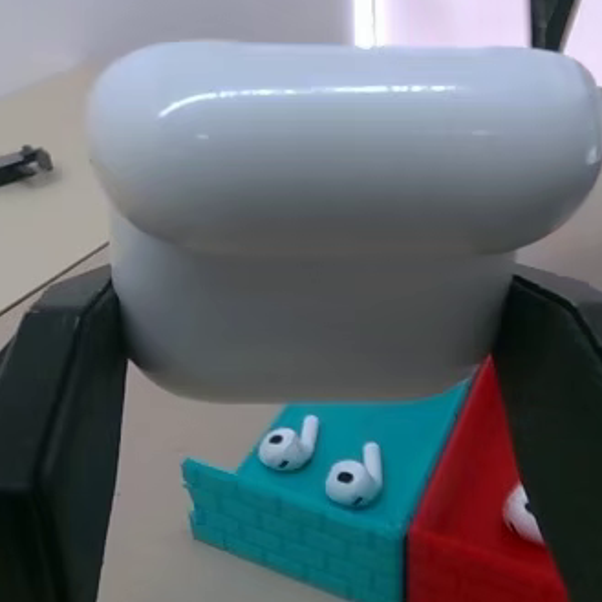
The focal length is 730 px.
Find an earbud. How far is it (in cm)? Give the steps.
Position in the image: (354, 483)
Endpoints: (328, 475), (381, 475)
Apparent size = 381 - 328 = 53 px
Actual size ~ 1.8 cm
Depth = focal length * actual size / apparent size = 730 * 1.8 / 53 = 24.8 cm
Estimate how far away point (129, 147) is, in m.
0.071
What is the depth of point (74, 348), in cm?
7.5
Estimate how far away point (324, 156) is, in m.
0.070
